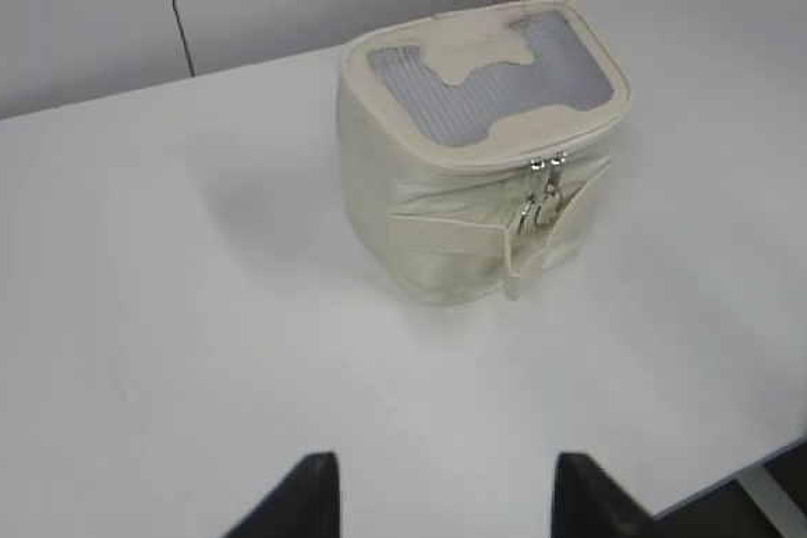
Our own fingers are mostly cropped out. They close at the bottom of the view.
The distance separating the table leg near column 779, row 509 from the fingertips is 368 mm.
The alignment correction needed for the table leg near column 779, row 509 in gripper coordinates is 204 mm right and 183 mm down.
